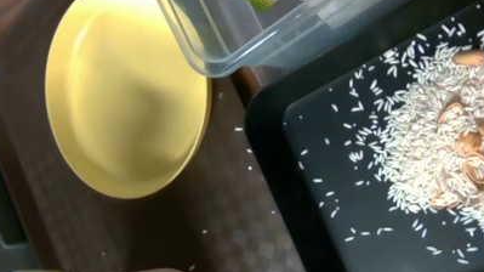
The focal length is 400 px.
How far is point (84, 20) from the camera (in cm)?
34.8
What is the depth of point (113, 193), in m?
0.353
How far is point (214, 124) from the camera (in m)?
0.318
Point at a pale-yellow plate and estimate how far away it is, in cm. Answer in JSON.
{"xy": [129, 95], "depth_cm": 35.1}
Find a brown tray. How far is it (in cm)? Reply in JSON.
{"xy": [206, 225], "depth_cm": 33.2}
